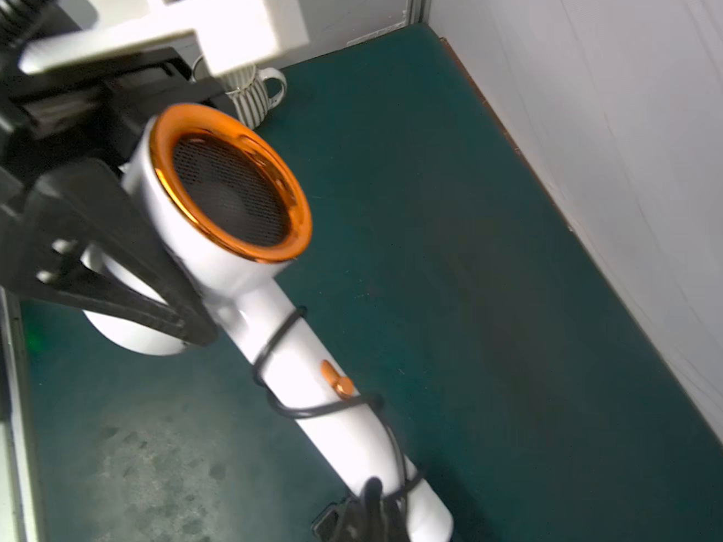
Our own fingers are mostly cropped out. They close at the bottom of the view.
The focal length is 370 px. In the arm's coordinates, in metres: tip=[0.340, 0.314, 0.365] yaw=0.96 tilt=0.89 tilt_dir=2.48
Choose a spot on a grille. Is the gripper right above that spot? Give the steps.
Grille: pixel (232, 193)
Spot straight below the gripper: (345, 497)
Gap right in the picture ≈ -0.058 m
Gap up in the picture ≈ 0.116 m
Picture right, in the arm's axes = (cos(yaw), sin(yaw)) = (cos(0.96), sin(0.96)) = (0.574, 0.819)
Picture up, in the arm's axes = (-sin(yaw), cos(yaw)) = (-0.819, 0.574)
Move = gap right * picture right + gap up * picture up = -0.058 * (0.574, 0.819) + 0.116 * (-0.819, 0.574) = (-0.128, 0.019) m
Target = tip + move = (0.340, 0.314) + (-0.128, 0.019) = (0.212, 0.333) m
Length of the move = sqrt((-0.128)^2 + 0.019^2) = 0.129 m
Lined up (within 0.02 m)? 0.129 >= 0.02, so no
